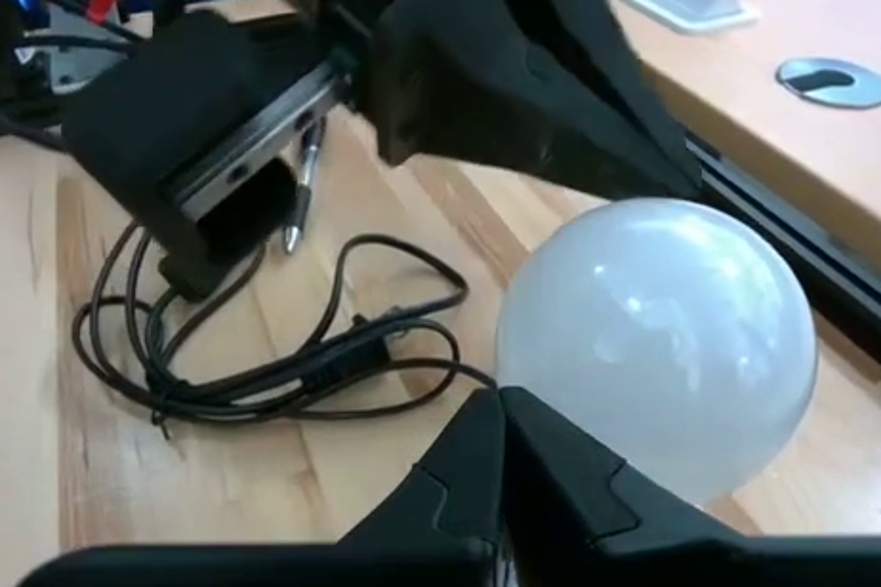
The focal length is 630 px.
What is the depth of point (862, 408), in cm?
25.8
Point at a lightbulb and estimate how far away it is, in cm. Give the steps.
Location: (655, 332)
Endpoints: (537, 249), (800, 417)
Apparent size = √((800 − 537)² + (417 − 249)²) = 312 px
Real size ≈ 6.5 cm
Depth = focal length × real size / apparent size = 630 × 6.5 / 312 = 13.1 cm
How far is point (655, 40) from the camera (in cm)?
49.1
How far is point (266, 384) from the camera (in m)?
0.264
